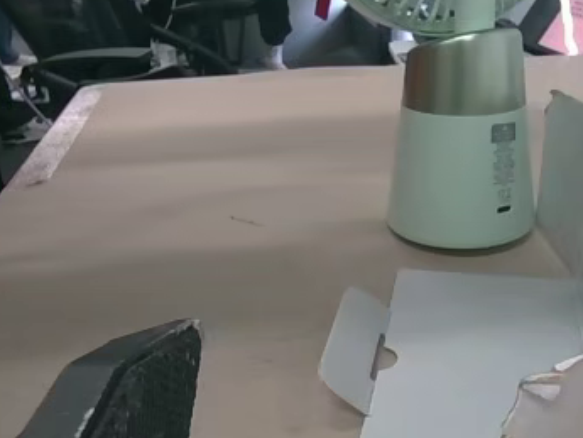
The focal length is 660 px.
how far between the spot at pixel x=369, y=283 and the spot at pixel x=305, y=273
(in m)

About 0.034 meters

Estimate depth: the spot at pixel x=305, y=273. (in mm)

About 342 millimeters

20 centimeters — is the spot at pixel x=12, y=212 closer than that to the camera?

No

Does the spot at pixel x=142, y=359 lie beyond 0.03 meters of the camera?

Yes

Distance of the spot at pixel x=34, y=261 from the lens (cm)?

About 36.7 centimeters

